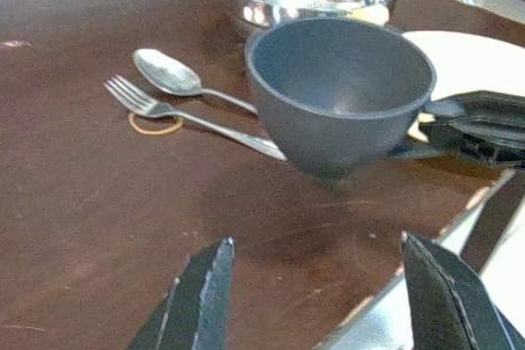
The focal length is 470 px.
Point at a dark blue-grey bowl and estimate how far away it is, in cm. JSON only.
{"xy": [341, 87], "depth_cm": 32.6}
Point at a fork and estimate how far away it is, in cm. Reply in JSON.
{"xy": [130, 95], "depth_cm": 40.8}
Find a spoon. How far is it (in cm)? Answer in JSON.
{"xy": [170, 75], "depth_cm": 41.6}
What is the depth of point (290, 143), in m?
0.278
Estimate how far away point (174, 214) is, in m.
0.302
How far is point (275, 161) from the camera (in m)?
0.350
